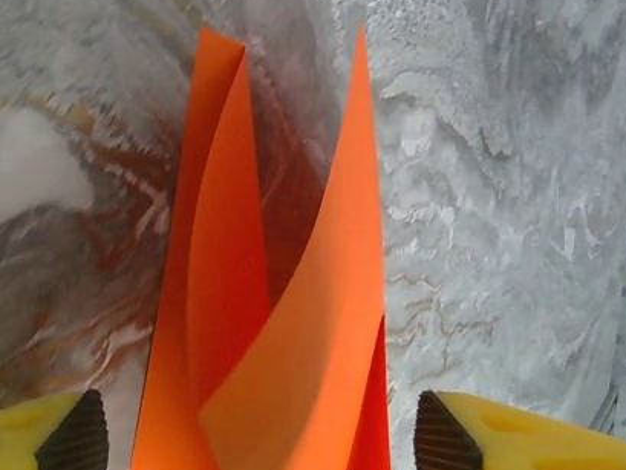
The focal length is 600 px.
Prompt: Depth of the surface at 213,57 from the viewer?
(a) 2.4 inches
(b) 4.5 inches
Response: (b) 4.5 inches

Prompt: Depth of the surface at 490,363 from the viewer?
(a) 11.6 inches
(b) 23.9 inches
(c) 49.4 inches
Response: (a) 11.6 inches

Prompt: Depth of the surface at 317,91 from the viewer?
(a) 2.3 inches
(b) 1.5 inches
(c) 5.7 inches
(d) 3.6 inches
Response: (c) 5.7 inches

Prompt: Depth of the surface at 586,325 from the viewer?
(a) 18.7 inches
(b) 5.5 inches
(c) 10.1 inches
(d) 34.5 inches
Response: (a) 18.7 inches

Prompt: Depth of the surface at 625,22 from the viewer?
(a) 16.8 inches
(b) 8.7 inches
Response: (a) 16.8 inches

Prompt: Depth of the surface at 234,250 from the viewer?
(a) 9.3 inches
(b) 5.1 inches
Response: (b) 5.1 inches

